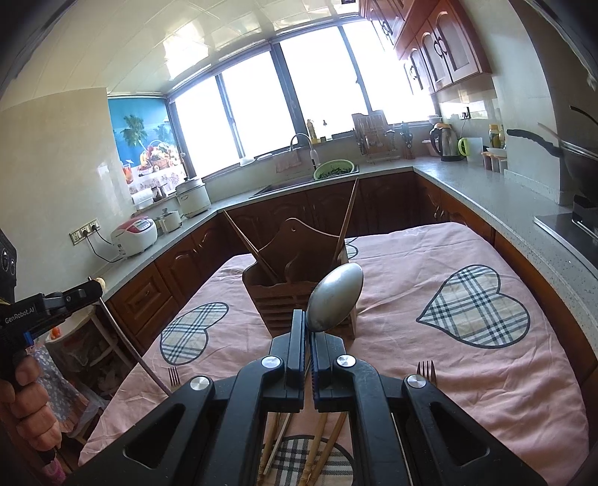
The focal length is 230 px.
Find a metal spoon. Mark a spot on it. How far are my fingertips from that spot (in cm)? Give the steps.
Where the fingertips would meet: at (305, 319), depth ≈ 12.9 cm
Metal spoon: at (333, 299), depth ≈ 10.0 cm
Ahead = object depth - fingertip depth = 10.0 - 12.9 = -2.9 cm
Right of the fingertips ≈ 1.2 cm
Down from the fingertips ≈ -1.8 cm
Straight-line distance = sqrt(ahead^2 + right^2 + down^2) = sqrt((-2.9)^2 + 1.2^2 + (-1.8)^2) = 3.6 cm
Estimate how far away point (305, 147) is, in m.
1.83
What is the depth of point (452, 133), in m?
1.10
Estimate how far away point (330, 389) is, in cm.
7.0
